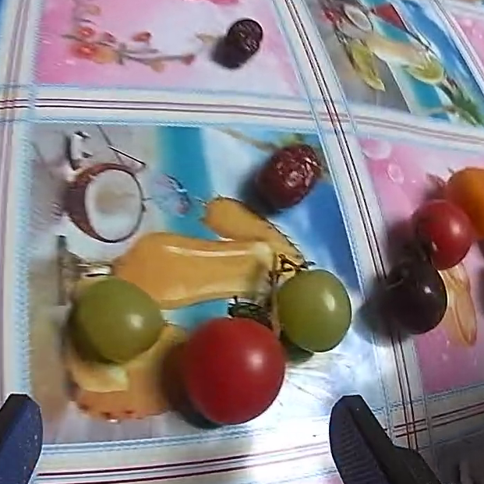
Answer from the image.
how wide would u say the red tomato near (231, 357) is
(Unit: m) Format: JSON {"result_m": 0.030}
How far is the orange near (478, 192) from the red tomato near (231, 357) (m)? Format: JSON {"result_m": 0.138}
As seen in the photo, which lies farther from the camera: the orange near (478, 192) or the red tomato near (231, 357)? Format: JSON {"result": "orange"}
